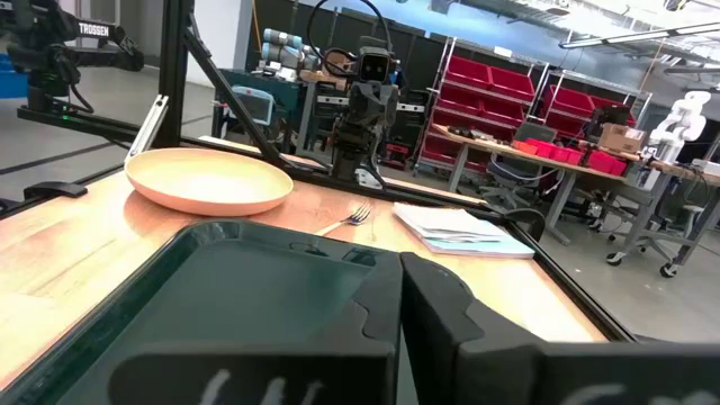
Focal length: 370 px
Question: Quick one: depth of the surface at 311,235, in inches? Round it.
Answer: approximately 18 in

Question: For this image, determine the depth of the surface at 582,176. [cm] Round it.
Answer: approximately 361 cm

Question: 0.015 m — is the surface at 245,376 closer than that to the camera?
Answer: no

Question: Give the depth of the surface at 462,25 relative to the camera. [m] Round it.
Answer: approximately 4.50 m

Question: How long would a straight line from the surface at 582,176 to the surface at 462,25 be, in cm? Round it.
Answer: approximately 234 cm

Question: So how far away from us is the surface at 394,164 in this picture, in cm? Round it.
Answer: approximately 408 cm

